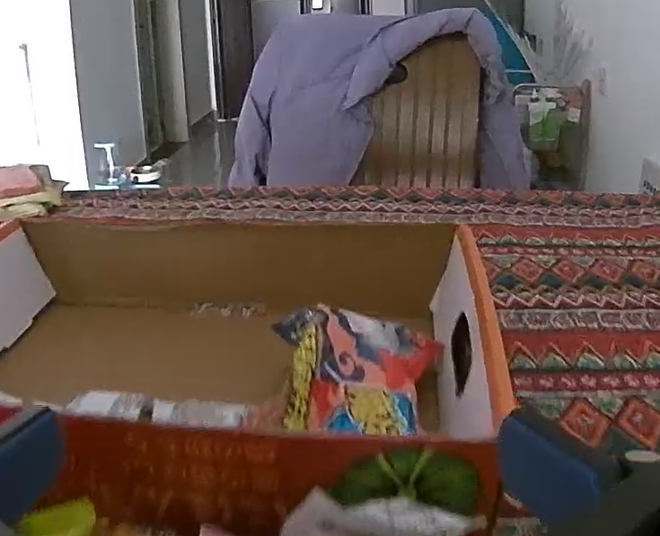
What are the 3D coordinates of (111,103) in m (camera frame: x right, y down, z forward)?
(-1.069, -0.811, 3.103)

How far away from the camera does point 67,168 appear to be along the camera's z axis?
281.8cm

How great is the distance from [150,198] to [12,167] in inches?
7.86

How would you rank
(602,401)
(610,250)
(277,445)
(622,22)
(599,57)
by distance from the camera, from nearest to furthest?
(277,445)
(602,401)
(610,250)
(622,22)
(599,57)

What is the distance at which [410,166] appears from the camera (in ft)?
4.122

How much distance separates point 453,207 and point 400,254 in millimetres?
255

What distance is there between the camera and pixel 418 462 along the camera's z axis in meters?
0.235

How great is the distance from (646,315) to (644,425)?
13.6 centimetres

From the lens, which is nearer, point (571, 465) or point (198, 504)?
point (571, 465)

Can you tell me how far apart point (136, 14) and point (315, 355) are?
3475mm

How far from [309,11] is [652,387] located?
4606 millimetres

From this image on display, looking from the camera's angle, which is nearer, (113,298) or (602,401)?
(602,401)

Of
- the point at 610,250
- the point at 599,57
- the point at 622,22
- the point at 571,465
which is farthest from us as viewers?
the point at 599,57

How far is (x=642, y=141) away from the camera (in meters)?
1.533

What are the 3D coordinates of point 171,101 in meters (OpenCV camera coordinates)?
(-0.980, -1.038, 4.005)

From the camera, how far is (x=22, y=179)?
0.719m

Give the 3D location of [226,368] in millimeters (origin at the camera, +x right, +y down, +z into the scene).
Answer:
(-63, 62, 403)

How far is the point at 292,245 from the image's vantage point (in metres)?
0.446

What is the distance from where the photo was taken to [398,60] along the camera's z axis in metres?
1.209

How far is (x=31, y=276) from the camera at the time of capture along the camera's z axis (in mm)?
458

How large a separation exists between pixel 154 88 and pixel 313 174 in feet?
9.318

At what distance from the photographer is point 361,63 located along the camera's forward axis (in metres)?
1.219
